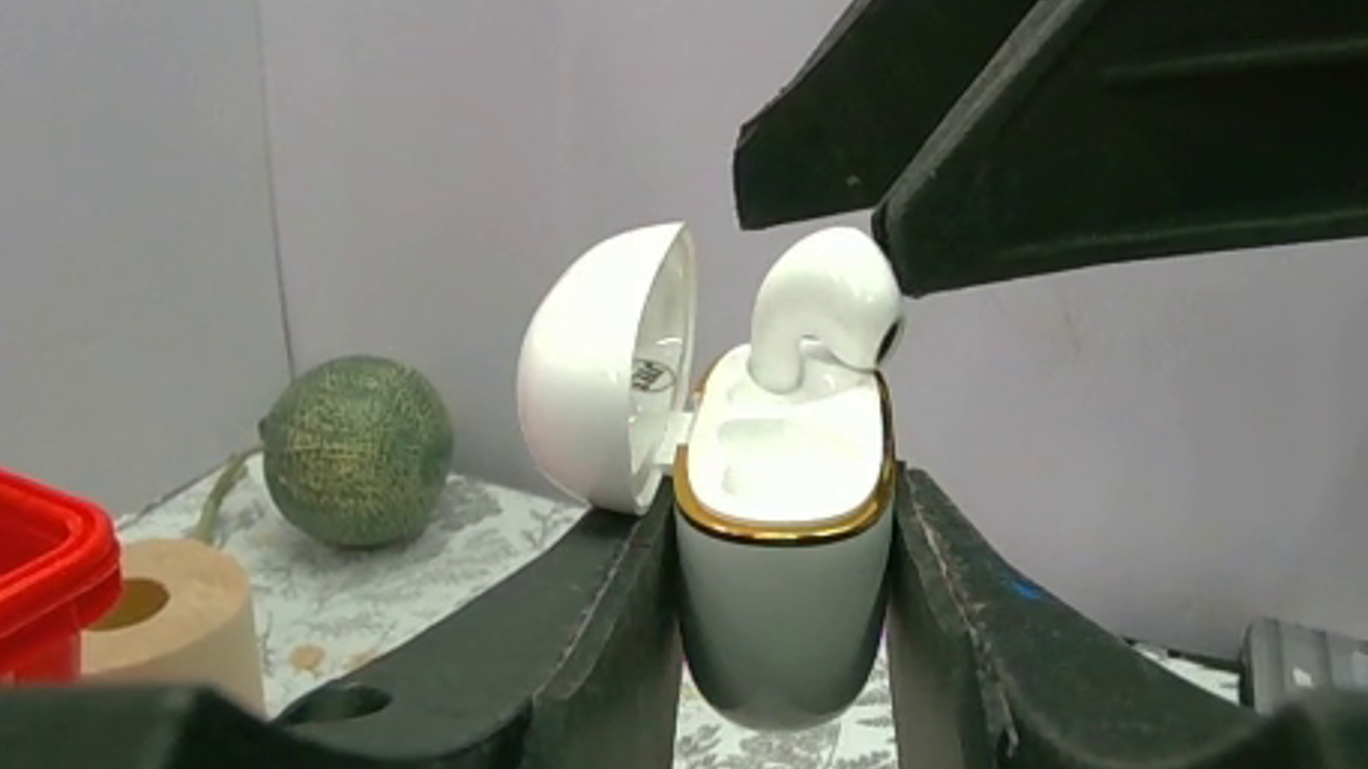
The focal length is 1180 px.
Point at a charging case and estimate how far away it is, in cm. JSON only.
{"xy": [782, 477], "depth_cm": 11.9}
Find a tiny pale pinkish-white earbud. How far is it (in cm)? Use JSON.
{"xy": [830, 291], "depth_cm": 14.1}
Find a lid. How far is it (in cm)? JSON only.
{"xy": [612, 336], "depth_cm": 11.1}
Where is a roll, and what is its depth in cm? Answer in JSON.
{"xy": [178, 626], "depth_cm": 51.9}
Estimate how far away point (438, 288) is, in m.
0.867
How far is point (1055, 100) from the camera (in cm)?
14.5
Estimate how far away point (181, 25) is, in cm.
76.8
